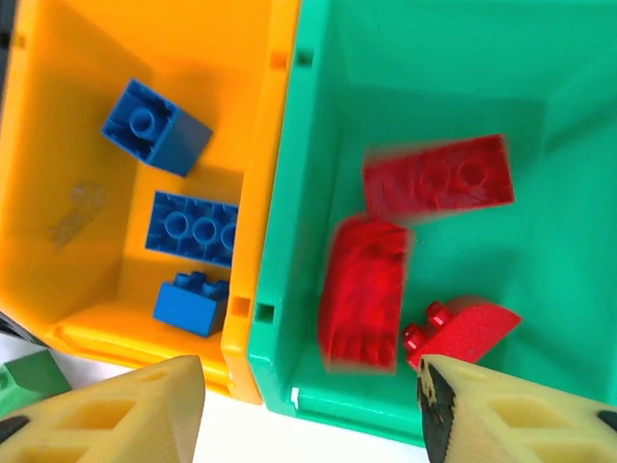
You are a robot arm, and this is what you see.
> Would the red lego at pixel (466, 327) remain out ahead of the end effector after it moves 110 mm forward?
No.
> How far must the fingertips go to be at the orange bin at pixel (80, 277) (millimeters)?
160 mm.
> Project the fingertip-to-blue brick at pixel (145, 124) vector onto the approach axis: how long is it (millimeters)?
121 mm.
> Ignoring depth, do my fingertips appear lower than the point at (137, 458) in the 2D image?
No.
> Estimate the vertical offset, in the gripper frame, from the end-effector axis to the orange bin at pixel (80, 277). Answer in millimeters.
36 mm down.
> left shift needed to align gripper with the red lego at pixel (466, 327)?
No.
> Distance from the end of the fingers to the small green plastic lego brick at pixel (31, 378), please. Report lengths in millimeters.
216 mm.
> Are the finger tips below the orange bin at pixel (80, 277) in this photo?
Yes.
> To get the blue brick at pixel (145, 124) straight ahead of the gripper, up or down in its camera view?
Up.
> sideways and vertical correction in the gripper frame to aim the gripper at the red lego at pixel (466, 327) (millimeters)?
67 mm right; 34 mm down.
